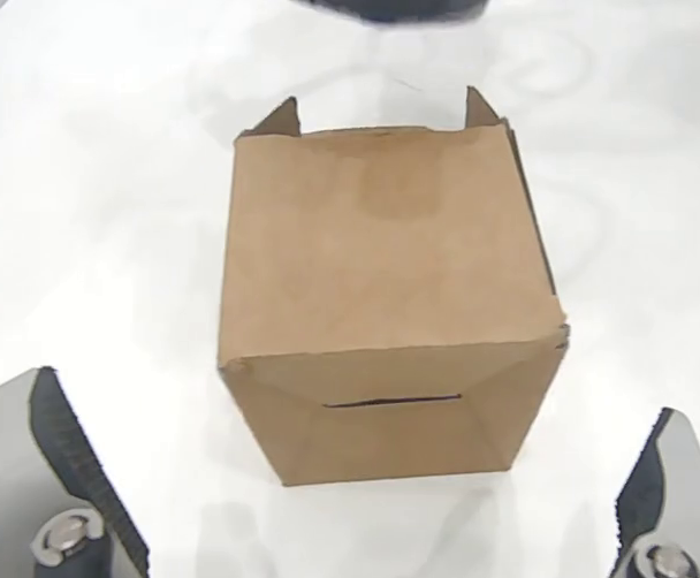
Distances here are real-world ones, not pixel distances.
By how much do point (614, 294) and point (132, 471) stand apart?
0.204m

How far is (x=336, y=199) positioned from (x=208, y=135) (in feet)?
0.601

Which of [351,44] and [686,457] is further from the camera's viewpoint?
[351,44]

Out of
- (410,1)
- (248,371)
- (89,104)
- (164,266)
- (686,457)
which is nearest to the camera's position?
(686,457)

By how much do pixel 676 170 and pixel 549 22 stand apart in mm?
146

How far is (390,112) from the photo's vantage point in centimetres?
31.5

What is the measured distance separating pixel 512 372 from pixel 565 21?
1.043 feet

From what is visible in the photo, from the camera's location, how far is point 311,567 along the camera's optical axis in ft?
0.547

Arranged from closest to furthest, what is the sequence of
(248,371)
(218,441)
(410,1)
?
1. (248,371)
2. (410,1)
3. (218,441)

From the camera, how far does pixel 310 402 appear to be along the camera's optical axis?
0.459 feet

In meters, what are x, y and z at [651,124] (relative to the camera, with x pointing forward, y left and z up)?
(0.301, -0.161, 0.088)

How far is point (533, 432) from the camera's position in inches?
7.54

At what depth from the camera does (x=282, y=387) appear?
134 mm

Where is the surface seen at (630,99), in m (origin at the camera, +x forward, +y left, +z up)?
(0.316, -0.156, 0.105)

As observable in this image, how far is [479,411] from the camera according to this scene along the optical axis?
0.147 m

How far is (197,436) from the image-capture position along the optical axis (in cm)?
20.0

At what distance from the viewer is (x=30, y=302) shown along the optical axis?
0.810 ft

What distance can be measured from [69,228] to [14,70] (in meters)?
0.158

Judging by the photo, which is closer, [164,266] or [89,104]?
[164,266]

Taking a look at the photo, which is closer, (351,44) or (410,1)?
(410,1)

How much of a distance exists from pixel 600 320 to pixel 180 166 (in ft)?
0.712

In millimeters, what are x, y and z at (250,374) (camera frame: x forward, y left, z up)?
(129, 23, -20)

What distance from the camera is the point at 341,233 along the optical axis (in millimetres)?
147
